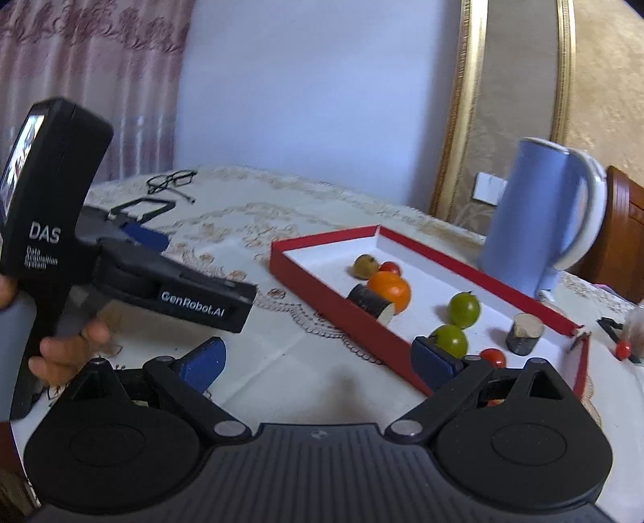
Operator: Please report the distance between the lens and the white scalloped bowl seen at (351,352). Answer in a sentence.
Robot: I'd need a view that shows the white scalloped bowl, and this one doesn't.
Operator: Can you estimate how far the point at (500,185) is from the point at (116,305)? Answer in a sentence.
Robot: Going straight from the point at (116,305) to the point at (500,185) covers 39.6 inches.
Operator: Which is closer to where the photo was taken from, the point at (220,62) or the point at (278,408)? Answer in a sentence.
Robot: Between the point at (220,62) and the point at (278,408), the one that comes first in depth is the point at (278,408).
